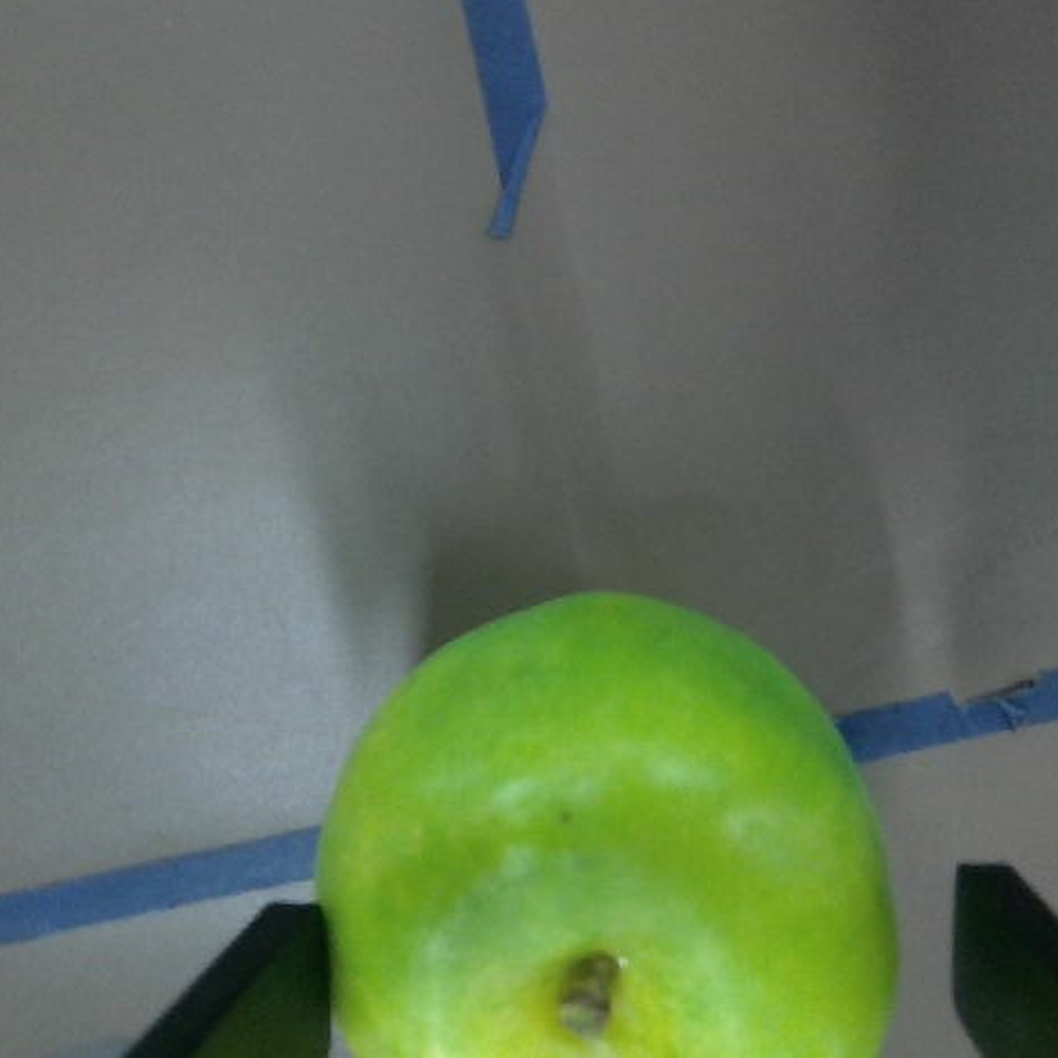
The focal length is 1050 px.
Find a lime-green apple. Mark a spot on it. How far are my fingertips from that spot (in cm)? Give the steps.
Where the fingertips would meet: pixel (626, 894), depth ≈ 16.0 cm
Lime-green apple: pixel (602, 842), depth ≈ 11.9 cm
Ahead = object depth - fingertip depth = 11.9 - 16.0 = -4.1 cm
Right of the fingertips ≈ -0.6 cm
Down from the fingertips ≈ -2.1 cm
Total distance = √(ahead² + right² + down²) = √((-4.1)² + (-0.6)² + (-2.1)²) = 4.6 cm
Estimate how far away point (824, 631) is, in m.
0.184
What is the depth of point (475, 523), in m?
0.180
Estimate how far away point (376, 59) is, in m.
0.166
